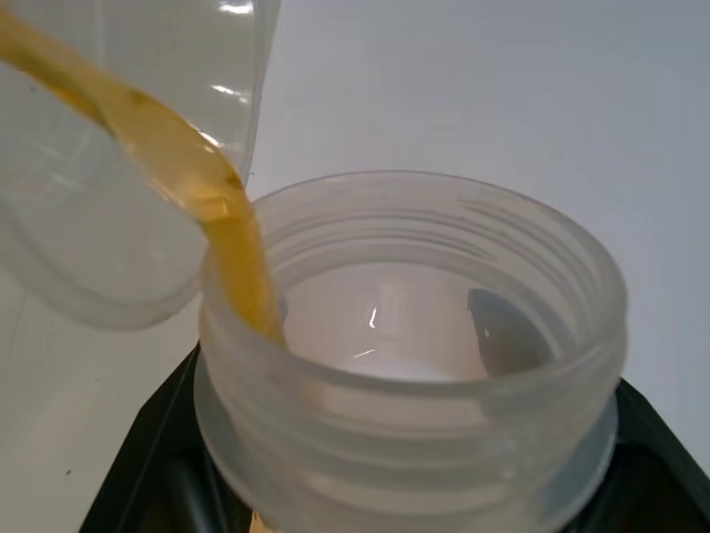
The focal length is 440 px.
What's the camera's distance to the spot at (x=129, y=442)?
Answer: Around 6.5 cm
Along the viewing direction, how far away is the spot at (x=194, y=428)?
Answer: Around 6.8 cm
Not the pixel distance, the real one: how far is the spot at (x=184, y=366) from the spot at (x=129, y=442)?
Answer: Around 1.4 cm
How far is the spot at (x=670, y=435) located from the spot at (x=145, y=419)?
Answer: Around 8.2 cm
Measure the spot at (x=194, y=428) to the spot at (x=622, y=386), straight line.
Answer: Around 7.2 cm
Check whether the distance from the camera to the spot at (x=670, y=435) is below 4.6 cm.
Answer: No
